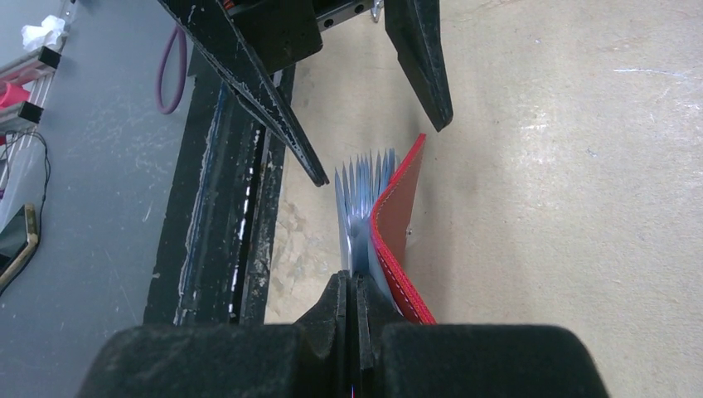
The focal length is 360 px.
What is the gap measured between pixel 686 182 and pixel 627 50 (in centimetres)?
9.0

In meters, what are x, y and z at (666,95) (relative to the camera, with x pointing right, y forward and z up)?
(0.178, 0.205, 0.062)

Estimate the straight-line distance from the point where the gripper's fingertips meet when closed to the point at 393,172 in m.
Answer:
0.064

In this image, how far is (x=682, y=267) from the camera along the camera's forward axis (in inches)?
7.16

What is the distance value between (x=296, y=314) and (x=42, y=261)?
0.419 metres

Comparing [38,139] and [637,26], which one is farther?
[38,139]

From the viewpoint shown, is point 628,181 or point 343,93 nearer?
point 628,181

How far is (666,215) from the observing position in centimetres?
19.0

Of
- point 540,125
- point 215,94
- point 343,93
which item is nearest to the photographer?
point 540,125

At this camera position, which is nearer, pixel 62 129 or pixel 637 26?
pixel 637 26

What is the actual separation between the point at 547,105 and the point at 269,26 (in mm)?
180

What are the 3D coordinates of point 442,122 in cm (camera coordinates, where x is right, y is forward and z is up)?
(4.4, 18.9, 4.2)

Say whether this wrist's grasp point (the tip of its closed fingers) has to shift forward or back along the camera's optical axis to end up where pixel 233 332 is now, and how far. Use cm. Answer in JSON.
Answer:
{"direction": "back", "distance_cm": 11.3}

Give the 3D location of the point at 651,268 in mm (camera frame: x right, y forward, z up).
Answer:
(155, 188, -34)

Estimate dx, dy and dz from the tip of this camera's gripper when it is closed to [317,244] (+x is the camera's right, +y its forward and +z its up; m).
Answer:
(-0.031, 0.143, 0.003)

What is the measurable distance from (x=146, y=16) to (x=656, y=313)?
671 mm

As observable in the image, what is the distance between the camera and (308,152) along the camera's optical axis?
0.179 metres

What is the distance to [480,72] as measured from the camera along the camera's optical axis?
263 millimetres

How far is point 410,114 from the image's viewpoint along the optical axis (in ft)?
0.924

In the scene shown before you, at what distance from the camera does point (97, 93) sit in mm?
535

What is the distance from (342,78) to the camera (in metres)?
0.325

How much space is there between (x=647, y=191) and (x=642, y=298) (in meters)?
0.059

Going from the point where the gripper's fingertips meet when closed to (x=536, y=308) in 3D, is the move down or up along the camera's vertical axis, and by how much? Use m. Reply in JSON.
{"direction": "down", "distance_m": 0.025}

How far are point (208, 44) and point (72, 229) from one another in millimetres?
447

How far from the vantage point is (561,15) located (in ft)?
0.808

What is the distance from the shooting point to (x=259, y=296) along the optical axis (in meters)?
0.306

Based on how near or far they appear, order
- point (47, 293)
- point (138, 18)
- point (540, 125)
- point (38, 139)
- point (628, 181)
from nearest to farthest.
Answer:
point (628, 181)
point (540, 125)
point (47, 293)
point (138, 18)
point (38, 139)
